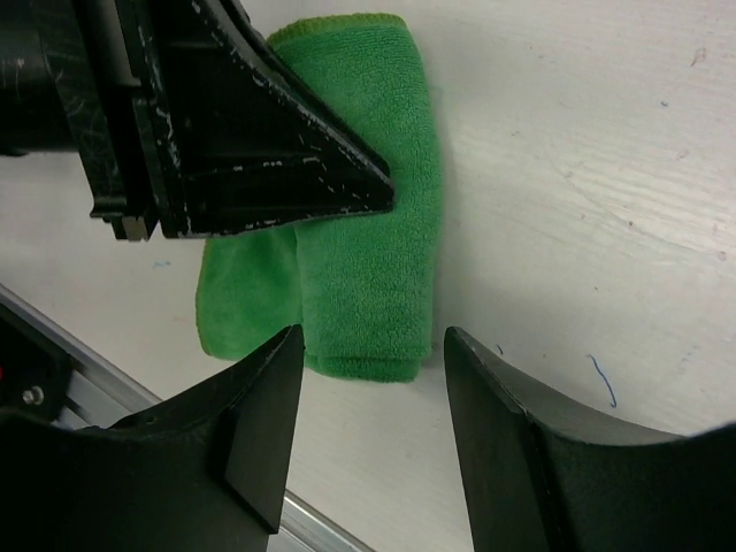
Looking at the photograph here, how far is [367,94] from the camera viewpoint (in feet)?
0.61

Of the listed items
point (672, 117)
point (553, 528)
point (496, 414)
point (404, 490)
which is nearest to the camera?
point (553, 528)

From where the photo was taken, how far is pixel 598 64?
0.19 metres

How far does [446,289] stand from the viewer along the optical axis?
21.7cm

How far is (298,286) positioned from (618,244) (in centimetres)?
14.8

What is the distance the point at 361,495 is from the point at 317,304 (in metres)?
0.12

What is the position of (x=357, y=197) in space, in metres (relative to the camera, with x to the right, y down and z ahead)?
(-0.008, -0.034, 0.177)

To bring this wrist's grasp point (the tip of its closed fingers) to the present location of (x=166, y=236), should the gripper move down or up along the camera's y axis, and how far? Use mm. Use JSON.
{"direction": "up", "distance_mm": 34}

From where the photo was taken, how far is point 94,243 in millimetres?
312

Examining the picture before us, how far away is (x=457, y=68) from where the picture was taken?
0.21 metres

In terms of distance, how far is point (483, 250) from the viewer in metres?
0.21

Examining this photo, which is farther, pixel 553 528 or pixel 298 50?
pixel 298 50

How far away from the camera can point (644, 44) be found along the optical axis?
182mm

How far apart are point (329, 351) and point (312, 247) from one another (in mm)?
44

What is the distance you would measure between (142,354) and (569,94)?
0.953 ft

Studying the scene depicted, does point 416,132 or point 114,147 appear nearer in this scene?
point 114,147

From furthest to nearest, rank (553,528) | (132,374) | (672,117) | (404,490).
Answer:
1. (132,374)
2. (404,490)
3. (672,117)
4. (553,528)

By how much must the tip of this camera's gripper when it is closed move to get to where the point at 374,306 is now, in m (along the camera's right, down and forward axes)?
(0.000, -0.008, 0.034)

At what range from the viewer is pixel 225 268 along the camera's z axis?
9.48 inches

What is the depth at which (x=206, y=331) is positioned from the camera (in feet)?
0.80

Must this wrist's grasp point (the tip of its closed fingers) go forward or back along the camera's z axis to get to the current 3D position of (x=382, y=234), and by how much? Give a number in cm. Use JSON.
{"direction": "forward", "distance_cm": 3.7}

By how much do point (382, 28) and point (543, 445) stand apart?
0.586 ft

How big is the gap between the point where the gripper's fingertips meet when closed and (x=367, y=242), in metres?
0.05

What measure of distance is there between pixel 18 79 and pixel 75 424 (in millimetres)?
280

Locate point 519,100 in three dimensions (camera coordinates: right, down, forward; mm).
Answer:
(64, -82, 202)

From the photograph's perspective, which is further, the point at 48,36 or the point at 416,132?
the point at 416,132

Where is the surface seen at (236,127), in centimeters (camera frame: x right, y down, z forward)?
(-4.7, -5.2, 15.0)
